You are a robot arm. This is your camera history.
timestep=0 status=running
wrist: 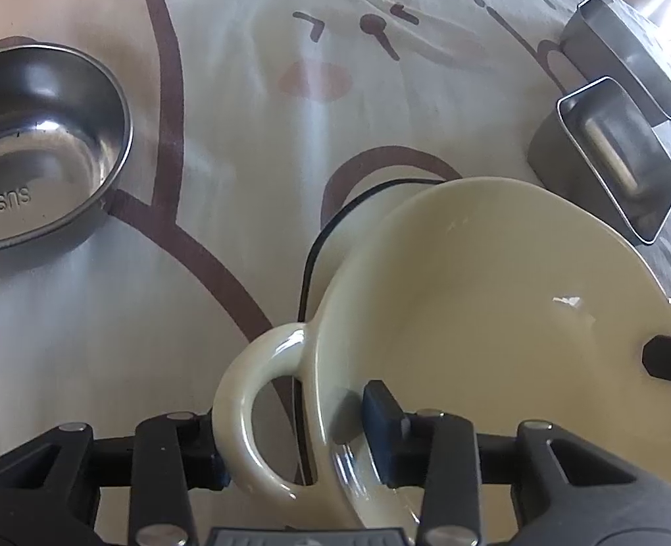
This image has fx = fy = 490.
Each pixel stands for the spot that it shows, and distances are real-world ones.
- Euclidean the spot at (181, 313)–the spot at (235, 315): 0.8 inches
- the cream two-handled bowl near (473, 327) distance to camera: 7.5 inches
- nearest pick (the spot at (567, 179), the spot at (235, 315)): the spot at (235, 315)
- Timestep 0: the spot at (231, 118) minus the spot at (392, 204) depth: 1.7 inches
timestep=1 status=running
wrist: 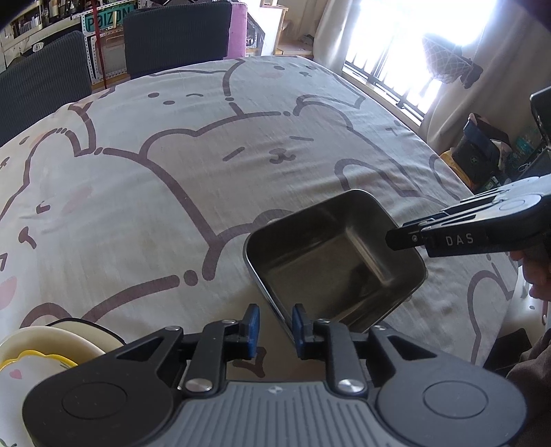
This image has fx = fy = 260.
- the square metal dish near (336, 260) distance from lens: 9.3 inches
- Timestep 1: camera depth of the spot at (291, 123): 13.7 inches
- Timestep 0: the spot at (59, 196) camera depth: 6.9 inches
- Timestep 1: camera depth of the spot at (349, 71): 86.0 inches
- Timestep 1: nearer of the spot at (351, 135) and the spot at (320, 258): the spot at (320, 258)
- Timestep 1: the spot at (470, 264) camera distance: 11.2 inches
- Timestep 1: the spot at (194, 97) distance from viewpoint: 13.6 inches
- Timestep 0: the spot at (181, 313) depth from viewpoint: 7.1 inches
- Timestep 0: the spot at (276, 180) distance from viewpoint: 8.6 inches
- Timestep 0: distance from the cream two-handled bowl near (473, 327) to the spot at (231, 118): 5.7 inches
